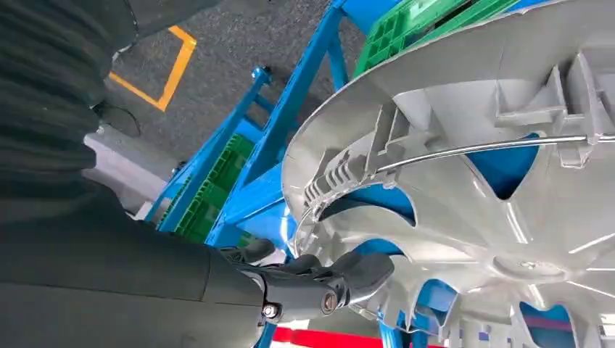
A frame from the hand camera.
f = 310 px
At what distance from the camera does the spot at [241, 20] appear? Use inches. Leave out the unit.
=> 38
